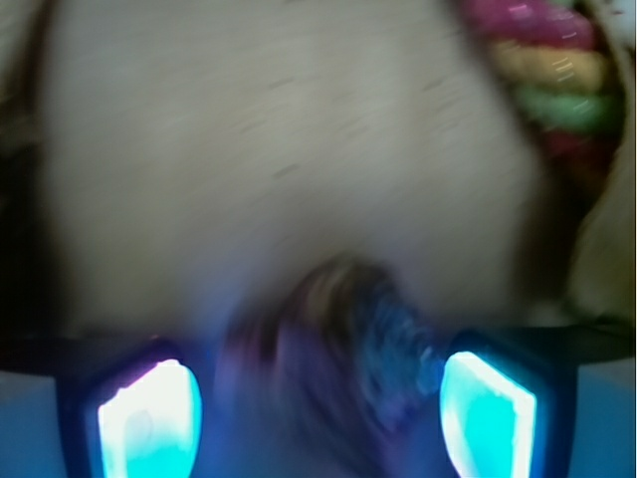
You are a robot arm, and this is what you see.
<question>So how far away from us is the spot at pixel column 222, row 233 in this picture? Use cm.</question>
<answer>roughly 7 centimeters</answer>
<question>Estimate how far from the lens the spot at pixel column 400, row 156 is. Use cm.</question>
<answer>roughly 7 centimeters</answer>
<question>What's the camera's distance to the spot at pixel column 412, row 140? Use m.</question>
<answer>roughly 0.07 meters</answer>
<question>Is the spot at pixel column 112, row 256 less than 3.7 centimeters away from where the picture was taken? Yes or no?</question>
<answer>no</answer>
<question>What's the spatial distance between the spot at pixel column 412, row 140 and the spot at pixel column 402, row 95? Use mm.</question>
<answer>roughly 10 millimeters</answer>
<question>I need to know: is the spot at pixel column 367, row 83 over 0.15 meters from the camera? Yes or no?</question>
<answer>no</answer>
